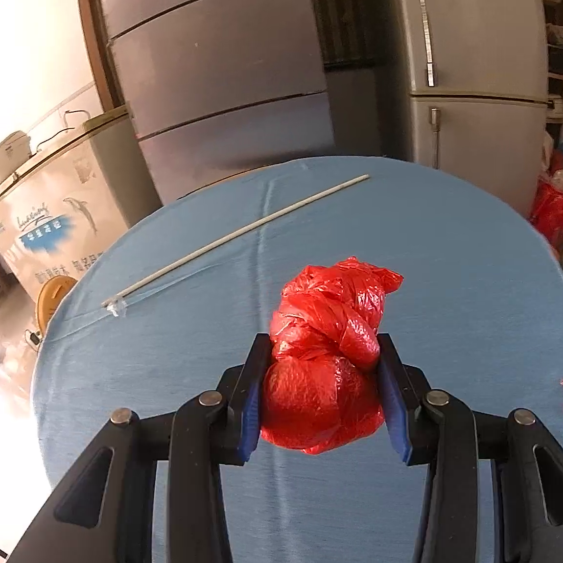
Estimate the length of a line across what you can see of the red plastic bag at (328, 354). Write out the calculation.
Physical span ~ 3.7 cm
Edge pixels: (272, 347), (376, 361)
Span in pixels = sqrt((376 - 272)**2 + (361 - 347)**2) = 105 px
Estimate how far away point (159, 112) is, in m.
0.675
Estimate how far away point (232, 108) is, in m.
0.698
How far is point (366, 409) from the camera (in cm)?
9.9
